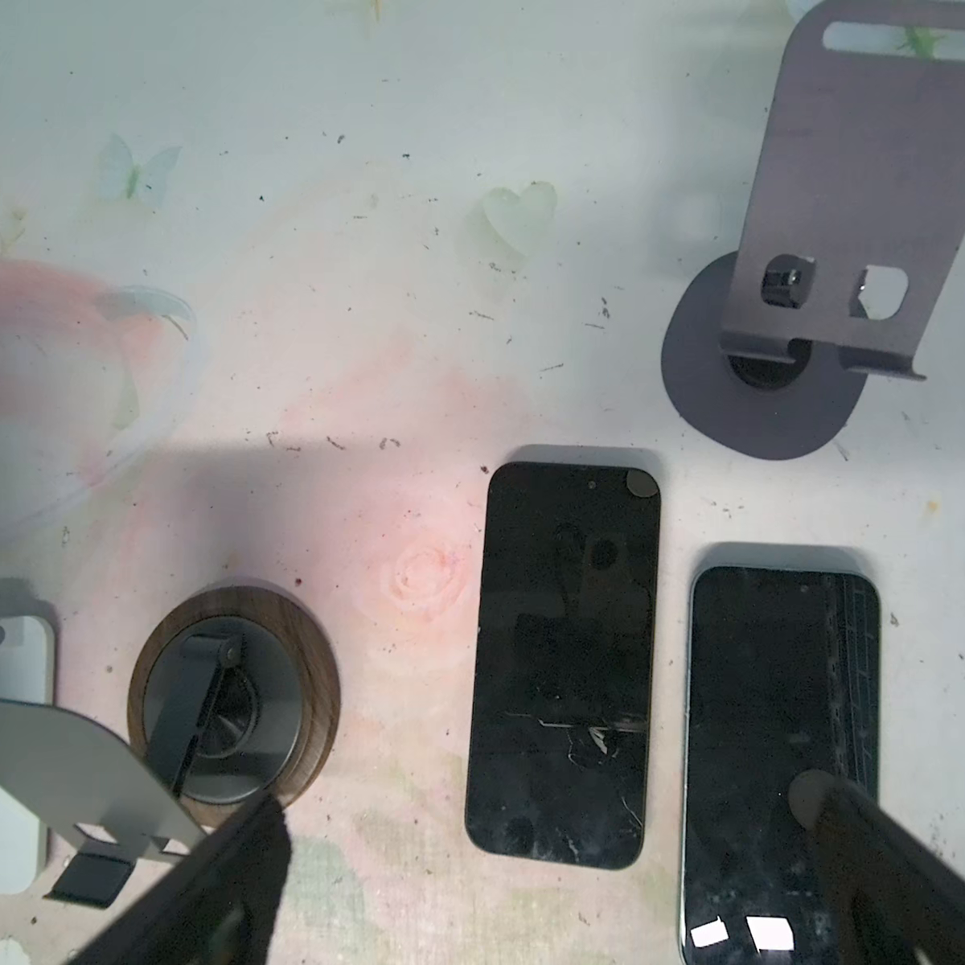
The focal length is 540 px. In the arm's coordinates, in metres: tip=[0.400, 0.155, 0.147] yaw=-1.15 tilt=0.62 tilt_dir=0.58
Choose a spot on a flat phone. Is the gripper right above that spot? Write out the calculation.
Flat phone: pixel (558, 667)
Where the gripper would land: (574, 683)
Error right in the picture ~ -0.006 m
Error up in the picture ~ 0.005 m
Picture right, in the arm's axes = (cos(yaw), sin(yaw)) = (cos(-1.15), sin(-1.15)) = (0.408, -0.913)
Picture up, in the arm's axes = (-sin(yaw), cos(yaw)) = (0.913, 0.408)
Move = error right * picture right + error up * picture up = -0.006 * (0.408, -0.913) + 0.005 * (0.913, 0.408) = (0.002, 0.008) m
New position = tip + move = (0.400, 0.155) + (0.002, 0.008) = (0.402, 0.163) m
Length of the move = sqrt(0.002**2 + 0.008**2) = 0.008 m
Lined up (within 0.02 m)? 0.008 < 0.02, so yes
